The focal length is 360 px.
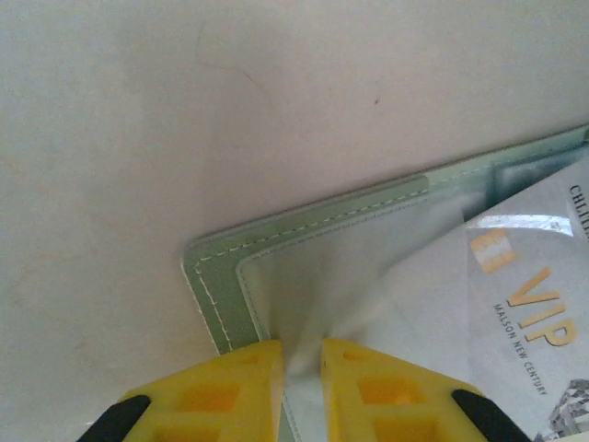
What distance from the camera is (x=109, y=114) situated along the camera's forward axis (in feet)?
0.214

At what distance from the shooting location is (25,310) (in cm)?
7.5

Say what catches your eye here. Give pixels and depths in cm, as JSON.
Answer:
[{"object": "credit card", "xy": [525, 313], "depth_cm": 10.2}, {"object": "sage-green fold-over card holder", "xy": [217, 276], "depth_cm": 8.2}]

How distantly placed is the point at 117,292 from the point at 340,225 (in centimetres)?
5.2

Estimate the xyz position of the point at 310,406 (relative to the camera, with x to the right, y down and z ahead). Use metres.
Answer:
(0.004, 0.053, 0.103)

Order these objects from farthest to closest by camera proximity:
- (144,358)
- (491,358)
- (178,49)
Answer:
1. (491,358)
2. (144,358)
3. (178,49)

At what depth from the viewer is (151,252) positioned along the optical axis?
3.02 inches

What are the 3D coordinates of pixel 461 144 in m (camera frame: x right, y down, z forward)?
(0.038, -0.018, 0.083)

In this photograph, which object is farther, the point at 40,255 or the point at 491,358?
the point at 491,358

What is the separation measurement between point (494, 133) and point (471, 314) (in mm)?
49

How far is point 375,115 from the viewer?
7.6 cm

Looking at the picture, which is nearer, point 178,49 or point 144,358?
point 178,49

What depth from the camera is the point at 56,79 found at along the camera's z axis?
0.202ft

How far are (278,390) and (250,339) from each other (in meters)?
0.014

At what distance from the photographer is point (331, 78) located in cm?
7.1

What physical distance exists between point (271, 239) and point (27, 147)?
0.049 m

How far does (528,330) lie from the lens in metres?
0.104

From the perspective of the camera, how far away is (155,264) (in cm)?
7.8
